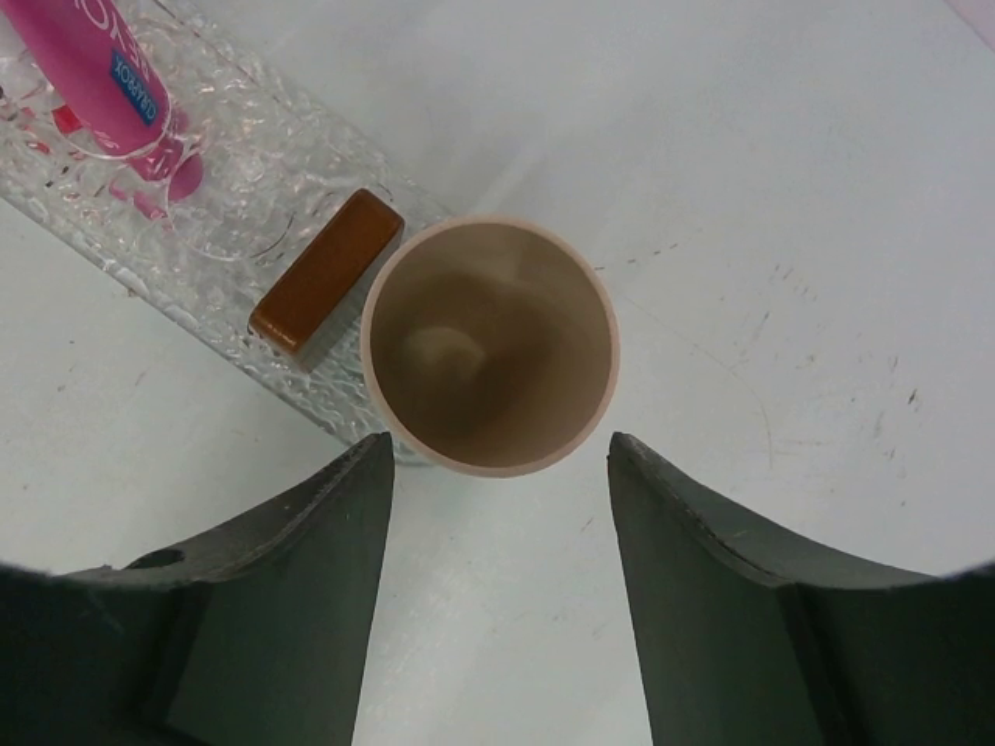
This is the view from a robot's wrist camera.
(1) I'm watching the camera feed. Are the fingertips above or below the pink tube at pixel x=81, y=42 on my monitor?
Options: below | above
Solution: below
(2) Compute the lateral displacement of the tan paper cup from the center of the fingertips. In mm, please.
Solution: 4 mm left
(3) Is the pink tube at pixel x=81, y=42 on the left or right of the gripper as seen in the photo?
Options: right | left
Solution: left
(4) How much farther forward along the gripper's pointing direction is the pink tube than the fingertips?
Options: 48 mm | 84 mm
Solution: 84 mm
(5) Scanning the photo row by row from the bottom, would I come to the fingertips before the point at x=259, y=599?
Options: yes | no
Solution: no
